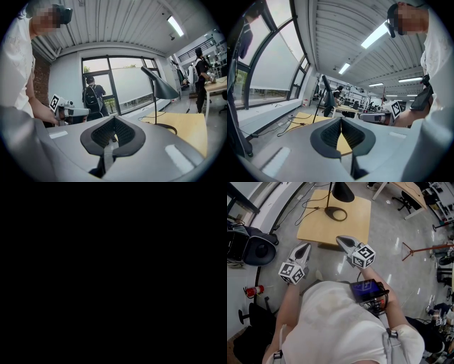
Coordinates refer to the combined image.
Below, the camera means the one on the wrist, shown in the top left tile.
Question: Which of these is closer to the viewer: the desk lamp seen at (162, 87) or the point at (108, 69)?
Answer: Looks like the desk lamp seen at (162, 87).

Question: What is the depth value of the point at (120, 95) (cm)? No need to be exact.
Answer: The point at (120, 95) sits about 179cm away.

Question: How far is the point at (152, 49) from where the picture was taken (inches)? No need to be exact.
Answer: Somewhere near 80in.

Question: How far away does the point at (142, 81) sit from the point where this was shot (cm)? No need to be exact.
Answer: It's 207cm away.

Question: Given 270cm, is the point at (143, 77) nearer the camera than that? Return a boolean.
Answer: true

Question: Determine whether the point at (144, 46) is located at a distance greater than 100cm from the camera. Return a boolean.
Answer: true

